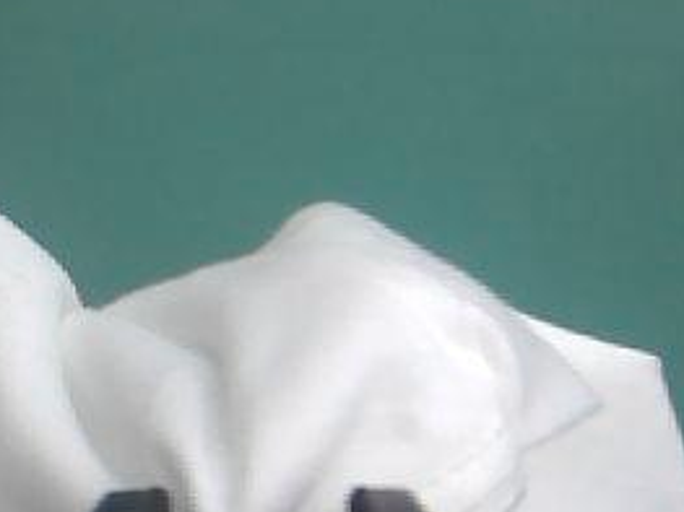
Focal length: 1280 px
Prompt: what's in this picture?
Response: a rumpled piece of white fabric lies on a plain green surface, with two dark gripper tips at the bottom edge.

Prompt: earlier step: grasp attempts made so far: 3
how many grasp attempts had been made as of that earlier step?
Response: 3 grasp attempts had been made.

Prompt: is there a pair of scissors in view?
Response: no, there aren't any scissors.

Prompt: Looking at this photo, what's the depth of the point at (591, 463)? Use a full sentence.
Response: Seen from the camera, the point at (591, 463) lies at a depth of 11.1 inches.

Prompt: I'm wondering how far point (680, 71) is from the point at (591, 463). Use a full sentence.
Response: The straight-line distance between the point at (591, 463) and point (680, 71) is 4.3 inches.

